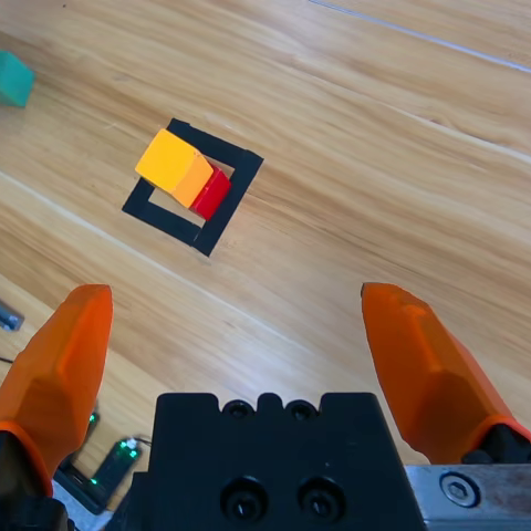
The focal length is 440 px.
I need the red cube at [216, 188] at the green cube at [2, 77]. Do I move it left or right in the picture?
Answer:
left
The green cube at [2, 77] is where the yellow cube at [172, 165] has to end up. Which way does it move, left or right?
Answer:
left
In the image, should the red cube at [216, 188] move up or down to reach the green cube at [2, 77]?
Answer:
up
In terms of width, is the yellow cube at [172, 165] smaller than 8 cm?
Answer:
yep
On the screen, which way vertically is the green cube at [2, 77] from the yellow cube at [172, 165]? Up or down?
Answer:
up
